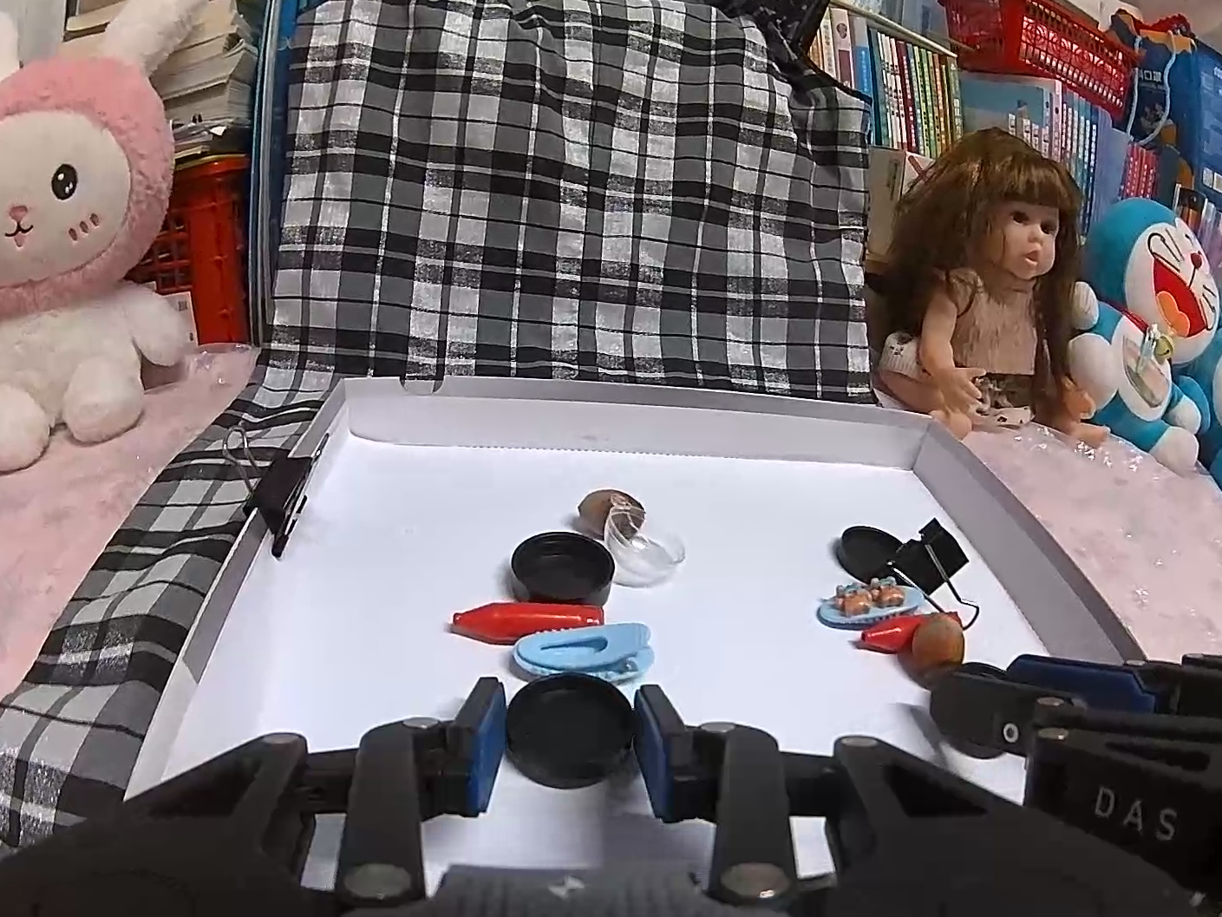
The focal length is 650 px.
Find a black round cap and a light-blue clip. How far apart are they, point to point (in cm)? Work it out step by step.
Black round cap: at (569, 724), depth ~ 16.2 cm
Light-blue clip: at (617, 651), depth ~ 18.0 cm
Offset across the image ~ 2.1 cm
Depth offset = 18.0 - 16.2 = 1.8 cm
Total distance = sqrt(offset across the image**2 + depth offset**2) = sqrt(2.1**2 + 1.8**2) = 2.8 cm
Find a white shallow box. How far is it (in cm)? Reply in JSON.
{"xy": [328, 643], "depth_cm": 18.7}
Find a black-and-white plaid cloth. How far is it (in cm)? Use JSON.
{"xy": [627, 188], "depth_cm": 36.5}
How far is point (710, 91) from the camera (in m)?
0.345
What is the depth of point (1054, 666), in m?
0.155
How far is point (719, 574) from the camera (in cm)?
23.2
